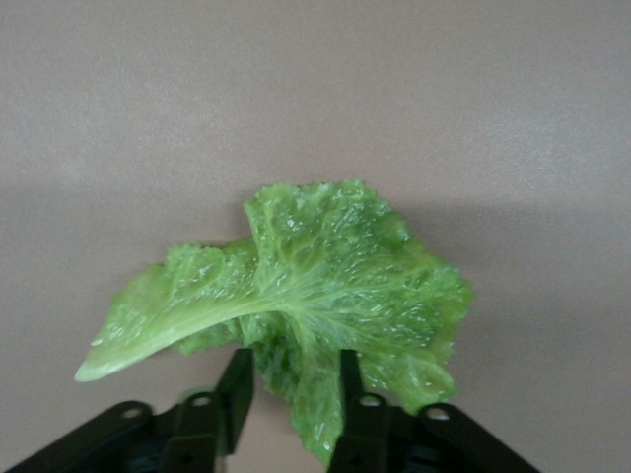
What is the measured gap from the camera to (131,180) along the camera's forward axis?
179mm

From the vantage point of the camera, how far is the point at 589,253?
193 millimetres

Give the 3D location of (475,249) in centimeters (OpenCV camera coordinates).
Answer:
(7.8, 0.5, 19.0)

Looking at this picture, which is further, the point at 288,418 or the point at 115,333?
the point at 288,418

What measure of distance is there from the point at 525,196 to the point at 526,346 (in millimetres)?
79

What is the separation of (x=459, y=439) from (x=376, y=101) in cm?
14.1

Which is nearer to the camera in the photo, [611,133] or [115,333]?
[115,333]

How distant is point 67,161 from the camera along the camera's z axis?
6.93 inches

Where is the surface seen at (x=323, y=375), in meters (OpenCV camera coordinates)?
(0.002, 0.060, 0.169)

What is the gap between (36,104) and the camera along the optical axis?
17.2 cm

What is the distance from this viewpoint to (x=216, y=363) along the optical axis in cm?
19.5

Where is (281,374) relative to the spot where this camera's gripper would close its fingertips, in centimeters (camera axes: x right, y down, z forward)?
(-0.8, 0.3, 2.1)

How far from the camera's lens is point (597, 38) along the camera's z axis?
0.177m

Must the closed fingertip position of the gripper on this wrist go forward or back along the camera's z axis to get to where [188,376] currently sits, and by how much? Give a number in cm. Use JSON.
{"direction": "forward", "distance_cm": 3.1}

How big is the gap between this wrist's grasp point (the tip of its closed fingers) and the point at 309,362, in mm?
12

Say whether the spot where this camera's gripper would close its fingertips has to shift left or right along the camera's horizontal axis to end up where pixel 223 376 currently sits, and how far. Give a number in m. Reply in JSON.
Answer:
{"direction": "left", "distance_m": 0.024}

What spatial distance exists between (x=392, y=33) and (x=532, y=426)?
21.5 cm

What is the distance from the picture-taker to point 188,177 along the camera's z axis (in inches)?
7.07

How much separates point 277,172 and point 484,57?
4.34 inches

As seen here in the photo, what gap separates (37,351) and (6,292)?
0.108 ft

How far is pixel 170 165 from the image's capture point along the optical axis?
0.585ft

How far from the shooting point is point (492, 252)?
0.626 ft

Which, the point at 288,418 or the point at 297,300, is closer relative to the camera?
the point at 297,300

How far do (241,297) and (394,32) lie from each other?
13.8 centimetres

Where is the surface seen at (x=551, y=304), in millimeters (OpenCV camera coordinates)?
(121, 33, 196)
